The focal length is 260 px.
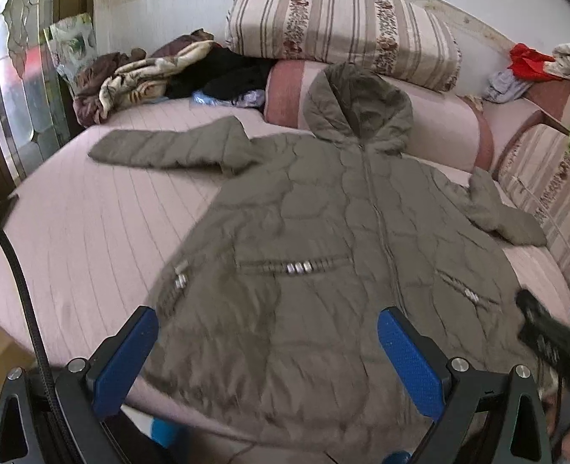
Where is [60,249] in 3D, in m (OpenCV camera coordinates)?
(-0.327, 0.026, 0.276)

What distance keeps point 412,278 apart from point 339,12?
78.0 cm

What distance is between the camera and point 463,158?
702mm

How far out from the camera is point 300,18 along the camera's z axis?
581 mm

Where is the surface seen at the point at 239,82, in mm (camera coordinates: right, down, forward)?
(-140, -486, 736)

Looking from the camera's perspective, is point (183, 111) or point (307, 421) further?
point (183, 111)

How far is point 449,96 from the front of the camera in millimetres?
695

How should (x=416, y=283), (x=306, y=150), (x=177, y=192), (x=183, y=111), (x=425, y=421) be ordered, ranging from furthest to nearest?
(x=183, y=111)
(x=306, y=150)
(x=177, y=192)
(x=416, y=283)
(x=425, y=421)

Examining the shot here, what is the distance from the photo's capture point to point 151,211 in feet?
1.191

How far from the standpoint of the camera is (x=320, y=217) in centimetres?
36.3

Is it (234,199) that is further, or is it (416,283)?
(234,199)

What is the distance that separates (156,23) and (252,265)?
3.721 feet

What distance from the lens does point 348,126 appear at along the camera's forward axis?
578 millimetres

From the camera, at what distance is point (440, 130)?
669 mm

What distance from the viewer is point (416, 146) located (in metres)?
0.708

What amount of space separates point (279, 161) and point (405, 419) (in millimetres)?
446

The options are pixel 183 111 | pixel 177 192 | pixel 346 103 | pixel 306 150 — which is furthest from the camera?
pixel 183 111

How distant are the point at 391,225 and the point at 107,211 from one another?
0.448 metres

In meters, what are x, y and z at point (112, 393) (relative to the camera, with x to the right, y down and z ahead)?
(-0.055, 0.053, 0.058)

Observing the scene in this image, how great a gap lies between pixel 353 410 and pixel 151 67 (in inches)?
36.86

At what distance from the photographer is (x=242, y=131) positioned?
18.35 inches

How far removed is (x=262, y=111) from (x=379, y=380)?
30.98 inches

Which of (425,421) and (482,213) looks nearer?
(425,421)
